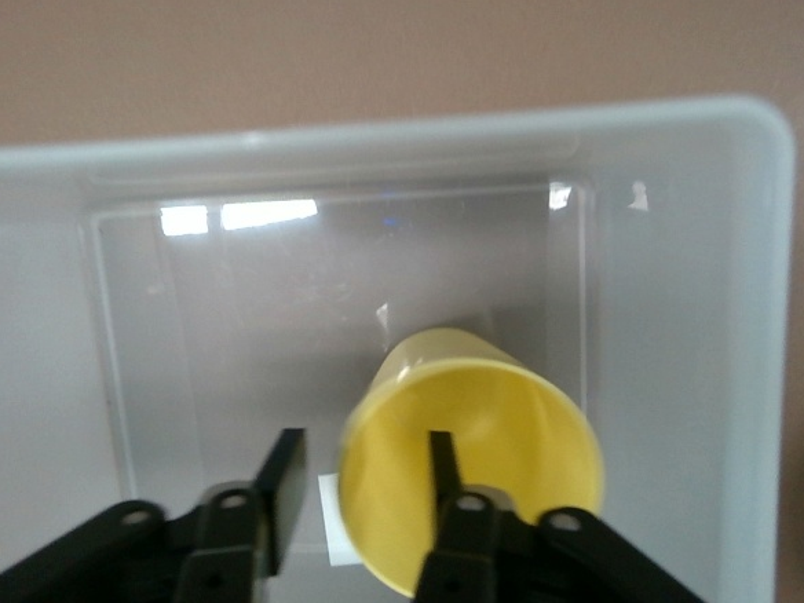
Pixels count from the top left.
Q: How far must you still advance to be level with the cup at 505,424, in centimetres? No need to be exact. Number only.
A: 6
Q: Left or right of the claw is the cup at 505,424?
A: right
